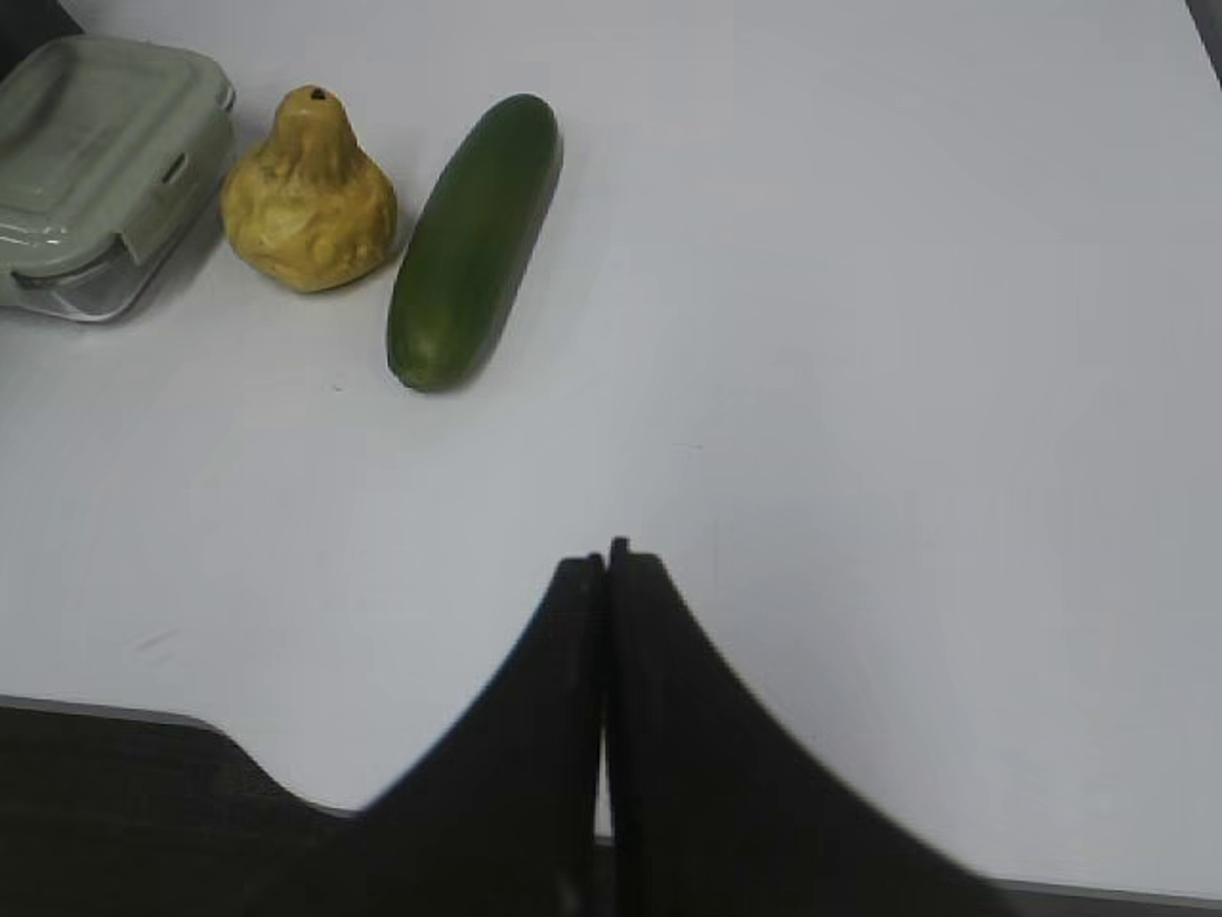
<question>If the fingers spread to 4 centimeters, is the pear too wide for them?
a) Yes
b) No</question>
<answer>a) Yes</answer>
<question>Compared with 9 centimeters, is the cucumber narrower?
a) No
b) Yes</question>
<answer>b) Yes</answer>
<question>To bring the lunch box at pixel column 100, row 161 to the cucumber, should the robot move it toward the left or the right side of the image?
a) left
b) right</question>
<answer>b) right</answer>
<question>Taking the pear as the fixed target, in which direction, right or left, must the lunch box at pixel column 100, row 161 travel within the frame?
a) left
b) right</question>
<answer>b) right</answer>
